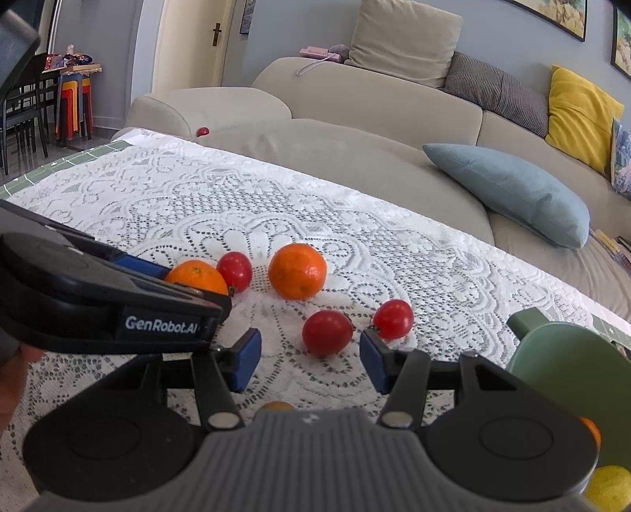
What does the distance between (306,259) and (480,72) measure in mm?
1256

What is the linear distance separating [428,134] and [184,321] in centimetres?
114.2

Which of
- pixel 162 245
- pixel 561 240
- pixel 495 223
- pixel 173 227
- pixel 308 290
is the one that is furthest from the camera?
pixel 495 223

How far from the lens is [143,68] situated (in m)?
1.60

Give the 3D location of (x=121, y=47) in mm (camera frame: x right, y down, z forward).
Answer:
(-1463, -1679, 1428)

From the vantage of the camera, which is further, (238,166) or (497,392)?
(238,166)

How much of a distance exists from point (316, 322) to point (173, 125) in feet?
2.40

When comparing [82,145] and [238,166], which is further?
[82,145]

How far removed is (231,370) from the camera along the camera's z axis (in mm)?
92

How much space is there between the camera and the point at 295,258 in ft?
0.70

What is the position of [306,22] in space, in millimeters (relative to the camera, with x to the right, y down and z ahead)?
(-29, -1206, 1097)

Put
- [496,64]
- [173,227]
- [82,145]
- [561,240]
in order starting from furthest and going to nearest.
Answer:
[82,145]
[496,64]
[561,240]
[173,227]

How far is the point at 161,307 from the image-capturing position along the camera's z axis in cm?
7.9

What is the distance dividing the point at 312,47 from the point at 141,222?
4.282 feet

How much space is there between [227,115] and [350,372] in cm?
85.7

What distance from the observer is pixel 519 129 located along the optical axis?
872 millimetres

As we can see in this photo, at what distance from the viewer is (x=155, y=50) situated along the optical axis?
5.196ft

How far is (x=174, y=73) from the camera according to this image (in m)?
1.95

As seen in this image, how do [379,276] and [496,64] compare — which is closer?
[379,276]

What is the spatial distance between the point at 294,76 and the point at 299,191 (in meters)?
0.97

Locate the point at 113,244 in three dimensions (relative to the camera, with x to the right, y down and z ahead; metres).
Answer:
(-0.194, -0.020, 0.241)

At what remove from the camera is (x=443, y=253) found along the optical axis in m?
0.35

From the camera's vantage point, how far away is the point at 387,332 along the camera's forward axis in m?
0.21
